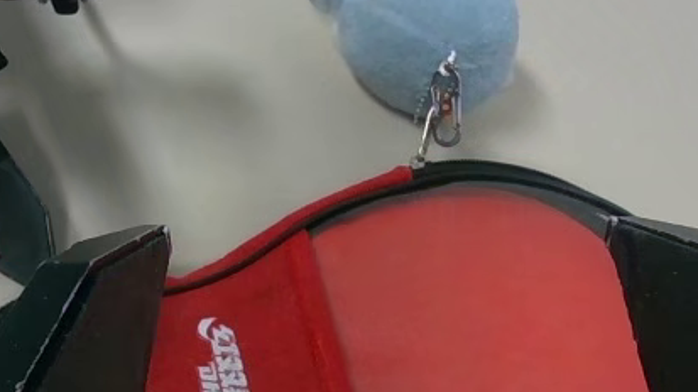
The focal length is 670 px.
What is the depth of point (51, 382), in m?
0.06
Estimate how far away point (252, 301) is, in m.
0.22
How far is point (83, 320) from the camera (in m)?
0.07
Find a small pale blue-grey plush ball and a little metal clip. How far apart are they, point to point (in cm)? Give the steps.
Small pale blue-grey plush ball: pixel (430, 26), depth ≈ 24.3 cm
Little metal clip: pixel (438, 119), depth ≈ 25.9 cm
Offset in the image plane ≈ 3.3 cm
Depth offset = 25.9 − 24.3 = 1.6 cm
Total distance = √(offset in the image plane² + depth offset²) = √(3.3² + 1.6²) = 3.7 cm
